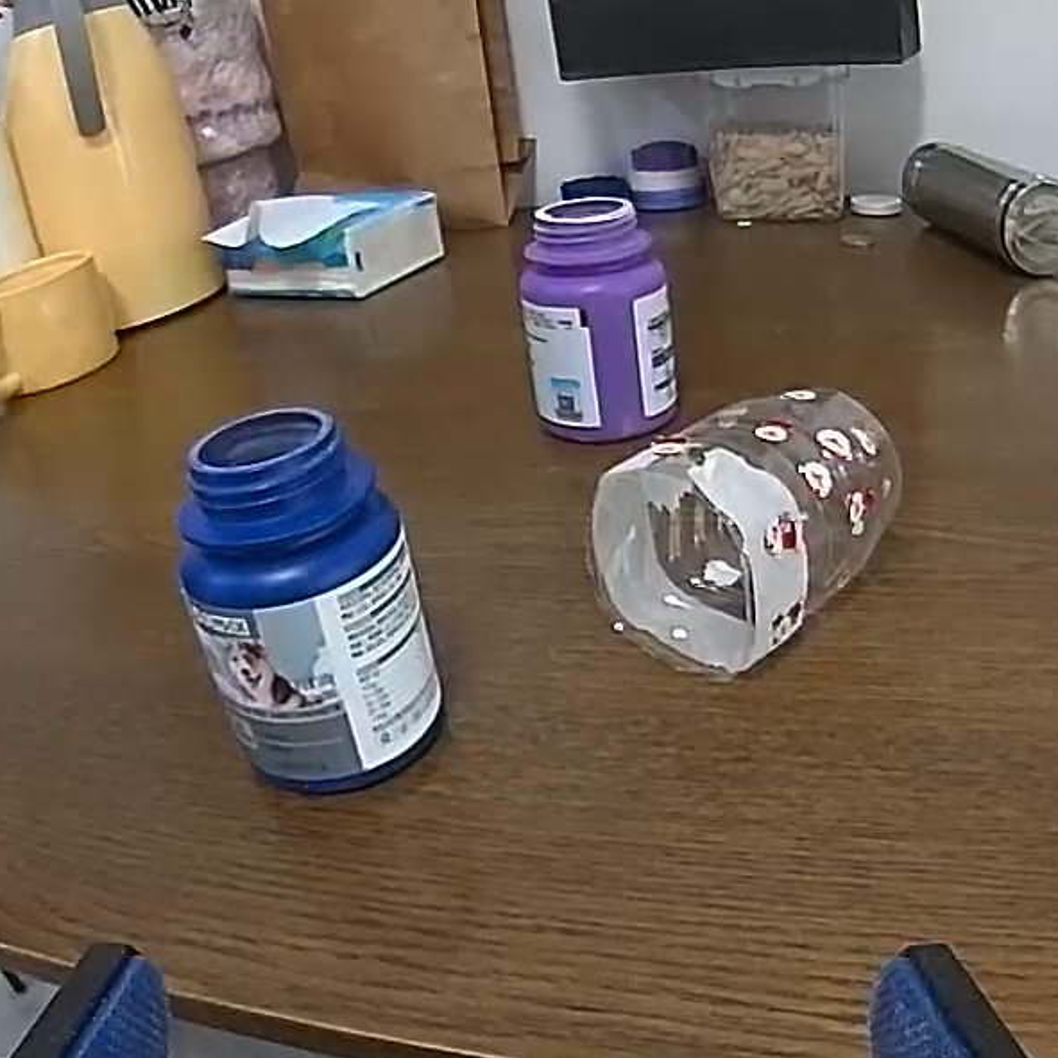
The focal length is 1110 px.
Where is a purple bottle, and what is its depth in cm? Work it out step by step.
Position in the image: (602, 321)
Endpoints: (521, 323), (670, 302)
Size in pixels = sqrt((670 - 521)**2 + (323 - 302)**2) = 150 px
Physical size ~ 6.3 cm
Distance from the camera = focal length * physical size / size in pixels = 1110 * 6.3 / 150 = 46.6 cm
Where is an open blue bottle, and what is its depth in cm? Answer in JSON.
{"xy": [315, 607], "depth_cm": 27.6}
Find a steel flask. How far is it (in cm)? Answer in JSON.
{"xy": [996, 208], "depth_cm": 60.0}
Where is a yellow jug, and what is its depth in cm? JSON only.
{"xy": [101, 160], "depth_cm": 68.6}
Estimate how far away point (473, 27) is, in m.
0.769
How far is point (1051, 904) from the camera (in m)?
0.240
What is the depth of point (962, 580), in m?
0.355
